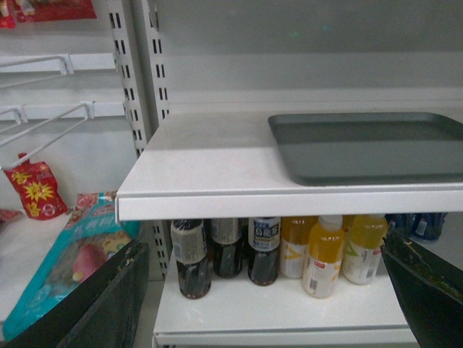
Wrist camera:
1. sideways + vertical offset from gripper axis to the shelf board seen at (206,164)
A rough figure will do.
You'd move 0.05 metres to the left and 0.14 metres down.
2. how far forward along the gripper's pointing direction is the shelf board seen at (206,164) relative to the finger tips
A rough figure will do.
0.32 metres forward.
